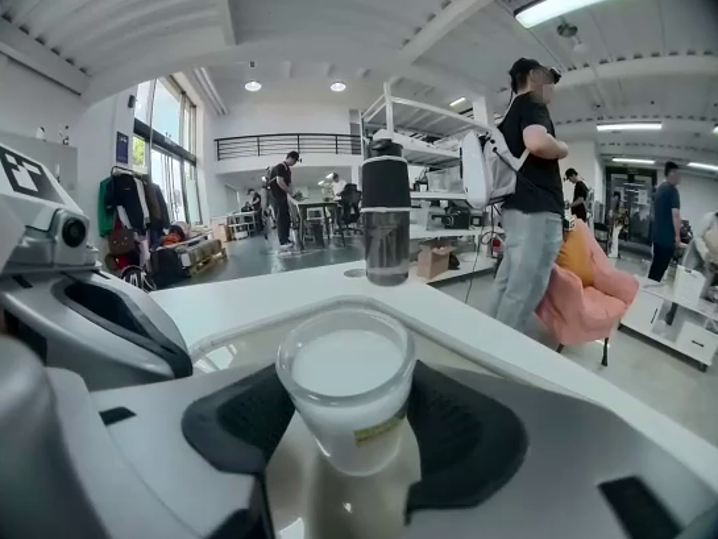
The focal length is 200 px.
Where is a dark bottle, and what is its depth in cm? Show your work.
Position in the image: (385, 226)
Opposite edges: (361, 212), (409, 212)
Apparent size = 409 - 361 = 48 px
True size ≈ 8.2 cm
Depth = focal length * true size / apparent size = 200 * 8.2 / 48 = 34.2 cm
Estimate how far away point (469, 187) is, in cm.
93.1
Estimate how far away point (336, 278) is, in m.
0.423
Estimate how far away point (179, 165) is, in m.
3.951
